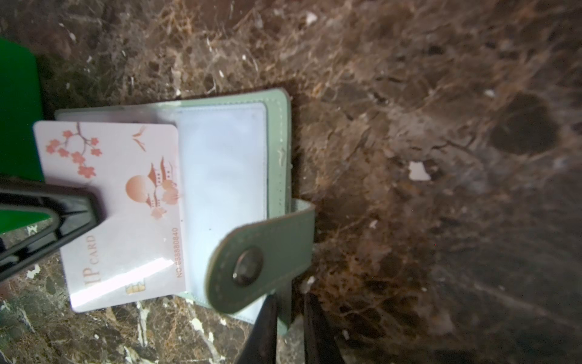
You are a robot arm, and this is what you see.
Q1. If the pale pink card @ x=126, y=205 were removed, would the number of items to the left of the gripper, from the camera's view, go down?
A1. yes

Q2. Sweeping the top sleeve @ x=223, y=173 away from the pale pink card @ x=126, y=205 means moving it which way in the image, left or right?
A2. right

